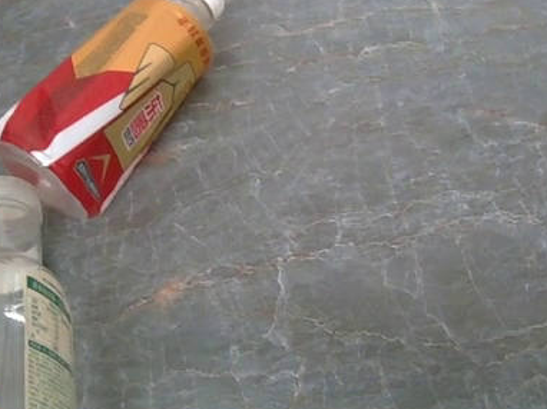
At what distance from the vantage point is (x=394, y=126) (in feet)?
1.102

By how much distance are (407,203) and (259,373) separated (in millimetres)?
119

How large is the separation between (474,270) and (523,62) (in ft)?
0.499

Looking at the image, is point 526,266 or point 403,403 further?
point 526,266

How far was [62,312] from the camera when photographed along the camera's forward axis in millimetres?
268

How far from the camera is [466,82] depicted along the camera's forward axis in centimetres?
34.4

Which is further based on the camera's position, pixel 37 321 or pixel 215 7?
pixel 215 7

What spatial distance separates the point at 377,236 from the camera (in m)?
0.295

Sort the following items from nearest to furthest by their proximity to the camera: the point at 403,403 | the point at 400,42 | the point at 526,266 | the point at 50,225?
the point at 403,403 < the point at 526,266 < the point at 50,225 < the point at 400,42

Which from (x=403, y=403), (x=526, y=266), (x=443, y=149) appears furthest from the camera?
(x=443, y=149)

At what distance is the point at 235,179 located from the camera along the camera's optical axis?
0.338m

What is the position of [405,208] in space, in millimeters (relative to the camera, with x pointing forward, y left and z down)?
(301, -71, 2)

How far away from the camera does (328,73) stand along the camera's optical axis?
374 millimetres

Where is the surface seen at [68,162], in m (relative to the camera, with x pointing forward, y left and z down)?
(0.296, 0.109, -0.022)

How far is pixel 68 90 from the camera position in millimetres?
315

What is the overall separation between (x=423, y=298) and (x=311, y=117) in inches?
5.49

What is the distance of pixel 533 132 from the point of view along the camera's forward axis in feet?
1.024

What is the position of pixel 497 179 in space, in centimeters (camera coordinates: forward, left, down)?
(29.9, -12.0, -1.3)

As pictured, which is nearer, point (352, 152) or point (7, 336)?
point (7, 336)

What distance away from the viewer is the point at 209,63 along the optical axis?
0.382 m

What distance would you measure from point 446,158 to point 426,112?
3.7 cm

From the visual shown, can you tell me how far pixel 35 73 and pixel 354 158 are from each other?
280 mm

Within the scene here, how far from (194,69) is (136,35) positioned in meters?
0.044
